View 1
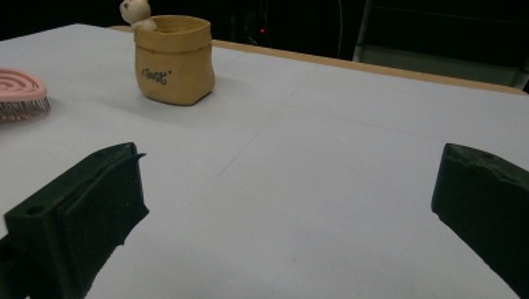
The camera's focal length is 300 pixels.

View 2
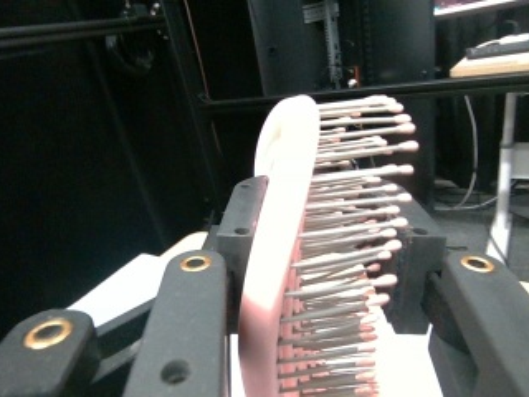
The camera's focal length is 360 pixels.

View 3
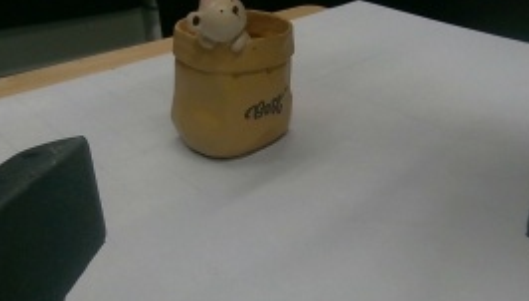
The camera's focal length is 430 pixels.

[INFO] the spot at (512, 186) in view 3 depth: 0.267 m.
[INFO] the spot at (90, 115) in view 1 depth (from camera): 0.294 m.
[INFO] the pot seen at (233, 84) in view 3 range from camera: 0.267 m.
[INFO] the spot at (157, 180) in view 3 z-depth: 0.273 m.
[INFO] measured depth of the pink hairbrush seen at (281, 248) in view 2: 0.075 m.
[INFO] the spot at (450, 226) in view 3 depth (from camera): 0.235 m.
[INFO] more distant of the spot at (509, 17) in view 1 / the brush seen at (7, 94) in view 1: The spot at (509, 17) in view 1.
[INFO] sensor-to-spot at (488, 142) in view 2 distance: 1.408 m.
